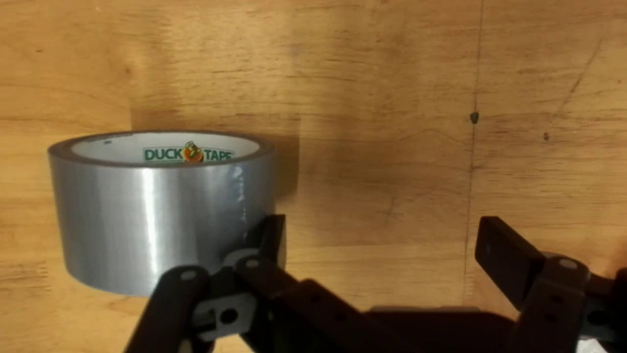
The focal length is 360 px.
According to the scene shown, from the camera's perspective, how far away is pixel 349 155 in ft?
0.680

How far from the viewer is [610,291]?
110 mm

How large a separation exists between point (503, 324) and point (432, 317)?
0.057 ft

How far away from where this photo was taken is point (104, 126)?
0.204 metres

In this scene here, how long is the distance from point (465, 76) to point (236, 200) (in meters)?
0.139

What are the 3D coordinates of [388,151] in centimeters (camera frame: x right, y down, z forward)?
(4.2, -1.6, 20.6)

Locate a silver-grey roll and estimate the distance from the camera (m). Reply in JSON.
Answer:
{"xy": [161, 215], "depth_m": 0.130}

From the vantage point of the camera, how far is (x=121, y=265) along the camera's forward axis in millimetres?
133

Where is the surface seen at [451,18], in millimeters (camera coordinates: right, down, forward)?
(70, -82, 185)

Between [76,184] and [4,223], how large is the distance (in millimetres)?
143

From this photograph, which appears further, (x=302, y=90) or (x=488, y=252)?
(x=302, y=90)

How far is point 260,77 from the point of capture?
7.69 inches

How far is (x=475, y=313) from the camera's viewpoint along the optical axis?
96 millimetres

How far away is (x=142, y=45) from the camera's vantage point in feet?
0.629

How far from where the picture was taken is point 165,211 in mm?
129

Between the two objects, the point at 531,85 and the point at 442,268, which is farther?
the point at 442,268

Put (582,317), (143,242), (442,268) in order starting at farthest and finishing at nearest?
(442,268) → (143,242) → (582,317)

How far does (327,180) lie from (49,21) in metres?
0.170
